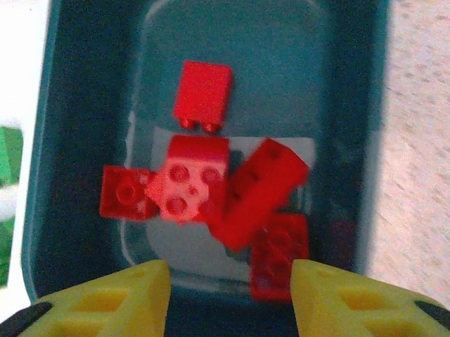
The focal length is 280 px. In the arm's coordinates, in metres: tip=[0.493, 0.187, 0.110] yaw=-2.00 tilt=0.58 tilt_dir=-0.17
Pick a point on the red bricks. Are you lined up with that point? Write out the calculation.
Red bricks: at (204, 189)
Going straight down, the gripper lands at: (247, 244)
Offset right in the picture ≈ -0.019 m
Offset up in the picture ≈ 0.030 m
Picture right, in the arm's axes = (cos(yaw), sin(yaw)) = (cos(-2.00), sin(-2.00)) = (-0.416, -0.909)
Picture up, in the arm's axes = (-sin(yaw), cos(yaw)) = (0.909, -0.416)
Move = offset right * picture right + offset up * picture up = -0.019 * (-0.416, -0.909) + 0.030 * (0.909, -0.416) = (0.035, 0.005) m
Target = tip + move = (0.493, 0.187) + (0.035, 0.005) = (0.528, 0.192) m
Distance to move = sqrt(0.035^2 + 0.005^2) = 0.035 m
Lined up (within 0.02 m)? 0.035 >= 0.02, so no
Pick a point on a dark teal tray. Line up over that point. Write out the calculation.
Dark teal tray: at (41, 140)
Going straight down, the gripper lands at: (247, 244)
Offset right in the picture ≈ -0.102 m
Offset up in the picture ≈ 0.055 m
Picture right, in the arm's axes = (cos(yaw), sin(yaw)) = (cos(-2.00), sin(-2.00)) = (-0.416, -0.909)
Picture up, in the arm's axes = (-sin(yaw), cos(yaw)) = (0.909, -0.416)
Move = offset right * picture right + offset up * picture up = -0.102 * (-0.416, -0.909) + 0.055 * (0.909, -0.416) = (0.092, 0.070) m
Target = tip + move = (0.493, 0.187) + (0.092, 0.070) = (0.585, 0.257) m
Distance to move = sqrt(0.092^2 + 0.070^2) = 0.116 m
Lined up to begin with (within 0.02 m)? 0.116 >= 0.02, so no
